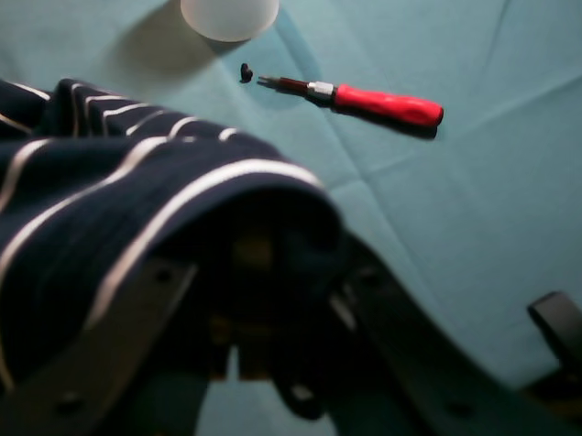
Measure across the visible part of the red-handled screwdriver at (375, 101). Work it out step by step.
Actual size ≈ 14.0 cm
Opposite edges: (265, 76), (442, 117)
Apparent size = √((442 − 265)² + (117 − 76)²) = 182 px
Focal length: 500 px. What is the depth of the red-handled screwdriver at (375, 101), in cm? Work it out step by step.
Depth = focal length × actual size ÷ apparent size = 500 × 14.0 ÷ 182 = 38.5 cm
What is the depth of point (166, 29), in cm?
41.7
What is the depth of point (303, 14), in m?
0.430
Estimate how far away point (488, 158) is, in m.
0.380
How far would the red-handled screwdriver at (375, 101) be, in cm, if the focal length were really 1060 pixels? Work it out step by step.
Depth = focal length × actual size ÷ apparent size = 1060 × 14.0 ÷ 182 = 81.5 cm
